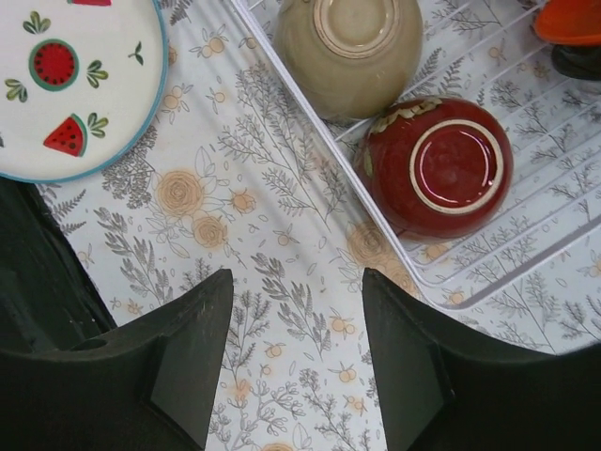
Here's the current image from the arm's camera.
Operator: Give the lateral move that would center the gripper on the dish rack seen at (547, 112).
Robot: right by 20.9 cm
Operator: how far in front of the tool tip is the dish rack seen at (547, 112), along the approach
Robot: approximately 19.4 cm
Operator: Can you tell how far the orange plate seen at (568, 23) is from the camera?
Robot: approximately 22.9 cm
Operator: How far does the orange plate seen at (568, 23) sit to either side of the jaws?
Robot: right by 16.9 cm
